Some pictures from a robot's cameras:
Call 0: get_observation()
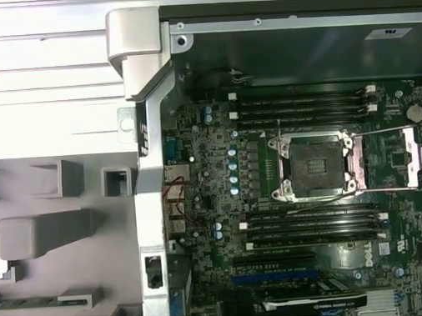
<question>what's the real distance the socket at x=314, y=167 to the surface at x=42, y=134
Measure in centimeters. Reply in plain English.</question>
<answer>The estimated distance from the surface at x=42, y=134 to the socket at x=314, y=167 is 30.7 centimetres.</answer>
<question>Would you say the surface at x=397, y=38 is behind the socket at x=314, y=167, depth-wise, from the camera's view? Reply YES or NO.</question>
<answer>NO.</answer>
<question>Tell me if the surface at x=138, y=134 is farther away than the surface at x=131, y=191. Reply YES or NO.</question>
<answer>NO.</answer>
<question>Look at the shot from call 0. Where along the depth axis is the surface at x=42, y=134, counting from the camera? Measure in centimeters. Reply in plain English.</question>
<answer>The surface at x=42, y=134 lies at roughly 37.9 centimetres from the camera.</answer>
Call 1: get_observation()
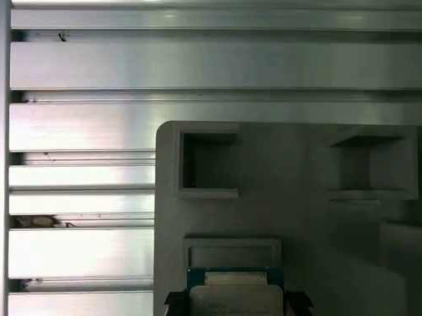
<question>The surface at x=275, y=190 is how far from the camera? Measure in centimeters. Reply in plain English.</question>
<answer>The depth of the surface at x=275, y=190 is 20.3 centimetres.</answer>
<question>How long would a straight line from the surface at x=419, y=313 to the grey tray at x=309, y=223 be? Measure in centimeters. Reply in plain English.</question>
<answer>A string stretched from the surface at x=419, y=313 to the grey tray at x=309, y=223 would measure 9.1 centimetres.</answer>
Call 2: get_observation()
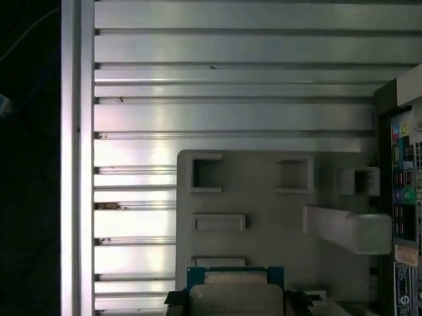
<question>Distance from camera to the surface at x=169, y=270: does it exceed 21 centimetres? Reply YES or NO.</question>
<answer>YES.</answer>
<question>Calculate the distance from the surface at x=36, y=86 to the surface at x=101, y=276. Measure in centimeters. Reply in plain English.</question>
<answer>Taking depth into account, the surface at x=36, y=86 and the surface at x=101, y=276 are 105.5 centimetres apart.</answer>
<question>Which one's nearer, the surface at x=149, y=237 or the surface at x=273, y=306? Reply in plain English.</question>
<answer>The surface at x=149, y=237 and the surface at x=273, y=306 differ in depth, and the closer of them is the surface at x=273, y=306.</answer>
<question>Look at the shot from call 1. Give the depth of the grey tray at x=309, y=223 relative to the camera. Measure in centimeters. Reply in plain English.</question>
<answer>From where the picture was taken, the grey tray at x=309, y=223 is about 20.2 centimetres away.</answer>
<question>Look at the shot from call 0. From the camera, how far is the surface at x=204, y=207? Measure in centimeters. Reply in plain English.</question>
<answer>The picture puts the surface at x=204, y=207 at a depth of 35.2 centimetres.</answer>
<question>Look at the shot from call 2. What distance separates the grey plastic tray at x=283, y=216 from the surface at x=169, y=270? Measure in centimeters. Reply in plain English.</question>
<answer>As the crow flies, the grey plastic tray at x=283, y=216 to the surface at x=169, y=270 is 14.1 centimetres.</answer>
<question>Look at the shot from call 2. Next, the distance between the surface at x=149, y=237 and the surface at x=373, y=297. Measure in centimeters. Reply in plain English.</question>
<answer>In the real scene, the surface at x=149, y=237 and the surface at x=373, y=297 are separated by 26.2 centimetres, point to point.</answer>
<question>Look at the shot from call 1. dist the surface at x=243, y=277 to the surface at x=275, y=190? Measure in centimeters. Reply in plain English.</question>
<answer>From the surface at x=243, y=277 to the surface at x=275, y=190 it is 7.1 centimetres.</answer>
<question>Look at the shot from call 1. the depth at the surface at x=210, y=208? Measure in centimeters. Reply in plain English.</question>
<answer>The surface at x=210, y=208 has a depth from the camera of 20.2 centimetres.</answer>
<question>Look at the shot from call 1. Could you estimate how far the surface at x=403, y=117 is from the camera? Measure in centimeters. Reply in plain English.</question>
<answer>Measured from the camera, the surface at x=403, y=117 is 21.5 centimetres away.</answer>
